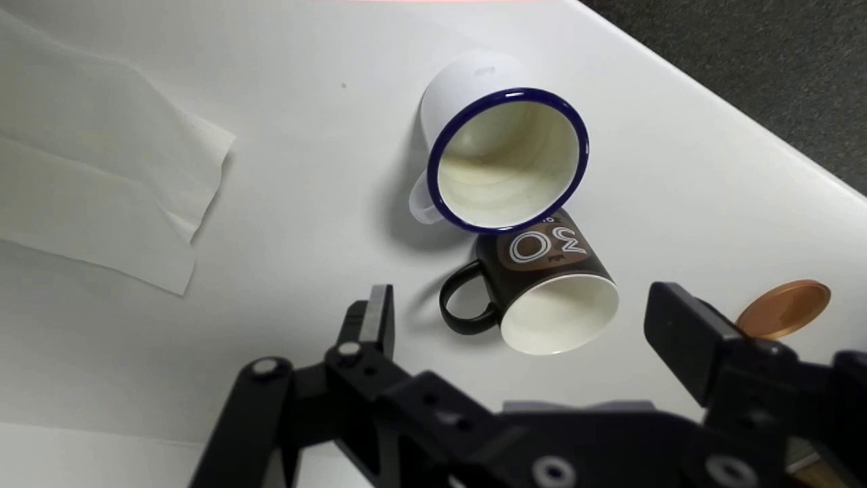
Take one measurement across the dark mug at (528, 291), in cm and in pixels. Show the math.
Real span ≈ 12.2 cm
Edge pixels: (444, 318), (604, 267)
Apparent span = √((604 - 444)² + (318 - 267)²) = 168 px
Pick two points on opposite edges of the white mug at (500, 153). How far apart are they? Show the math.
Real span ≈ 10.8 cm
Edge pixels: (492, 232), (512, 57)
Apparent span = √((512 - 492)² + (232 - 57)²) = 176 px
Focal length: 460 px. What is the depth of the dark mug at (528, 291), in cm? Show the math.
Depth = focal length · real span / apparent span = 460 · 12.2 / 168 = 33.4 cm
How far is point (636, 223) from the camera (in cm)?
41.3
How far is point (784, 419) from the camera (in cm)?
8.4
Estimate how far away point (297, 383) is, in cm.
11.2
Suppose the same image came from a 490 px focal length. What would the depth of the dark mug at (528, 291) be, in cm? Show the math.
Depth = focal length · real span / apparent span = 490 · 12.2 / 168 = 35.6 cm
